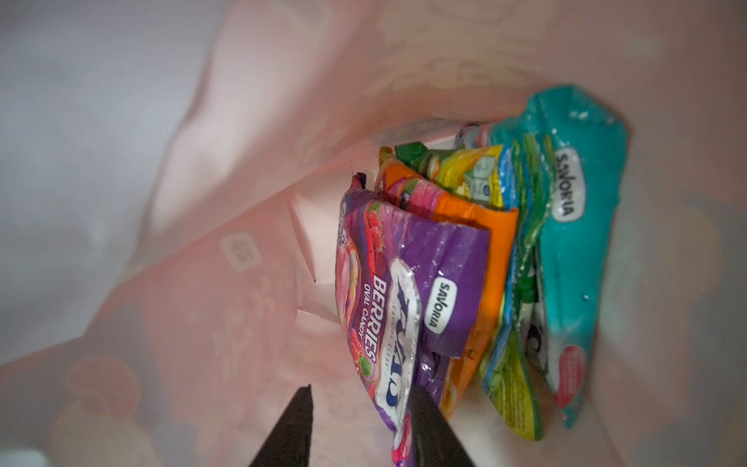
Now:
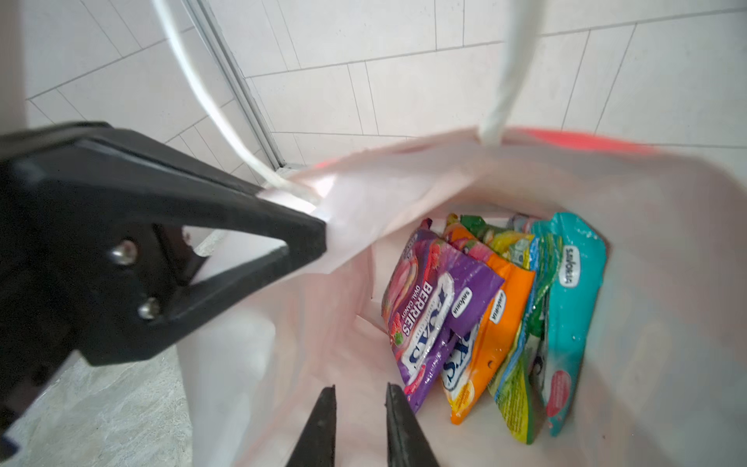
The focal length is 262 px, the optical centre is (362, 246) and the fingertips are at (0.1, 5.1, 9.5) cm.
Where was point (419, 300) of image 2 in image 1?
[375, 306]
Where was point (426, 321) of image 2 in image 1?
[393, 339]
